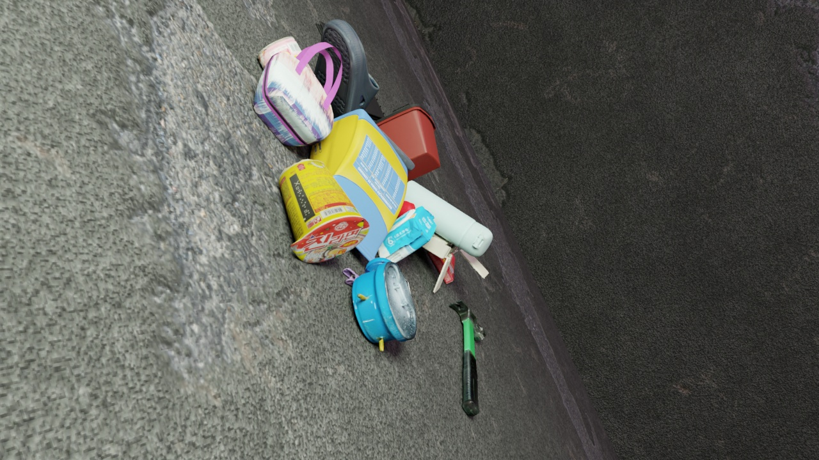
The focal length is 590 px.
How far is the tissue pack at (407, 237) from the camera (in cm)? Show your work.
Edges: (379, 257), (431, 213)
True size across the view ≈ 12.4 cm
Apparent size = √((431 − 379)² + (257 − 213)²) = 68 px
Distance from the camera = focal length × true size ÷ apparent size = 590 × 12.4 ÷ 68 = 107.6 cm
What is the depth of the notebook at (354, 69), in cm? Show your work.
Edges: (336, 19), (375, 120)
True size across the view ≈ 26.1 cm
Apparent size = √((375 − 336)² + (120 − 19)²) = 108 px
Distance from the camera = focal length × true size ÷ apparent size = 590 × 26.1 ÷ 108 = 142.6 cm
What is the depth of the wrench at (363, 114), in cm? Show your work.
Edges: (371, 76), (313, 150)
True size across the view ≈ 18.6 cm
Apparent size = √((371 − 313)² + (150 − 76)²) = 94 px
Distance from the camera = focal length × true size ÷ apparent size = 590 × 18.6 ÷ 94 = 116.7 cm
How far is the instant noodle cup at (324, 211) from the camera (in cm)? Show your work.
Edges: (282, 172), (343, 253)
True size across the view ≈ 13.4 cm
Apparent size = √((343 − 282)² + (253 − 172)²) = 101 px
Distance from the camera = focal length × true size ÷ apparent size = 590 × 13.4 ÷ 101 = 78.3 cm
